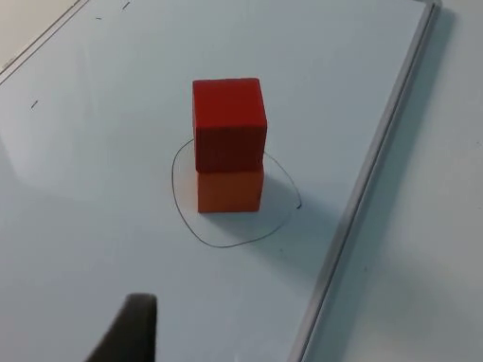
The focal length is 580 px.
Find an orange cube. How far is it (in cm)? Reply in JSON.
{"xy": [224, 192], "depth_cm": 45.0}
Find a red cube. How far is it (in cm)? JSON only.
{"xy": [229, 117], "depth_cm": 40.2}
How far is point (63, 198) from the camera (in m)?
0.493
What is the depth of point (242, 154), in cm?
41.7
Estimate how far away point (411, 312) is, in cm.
41.4
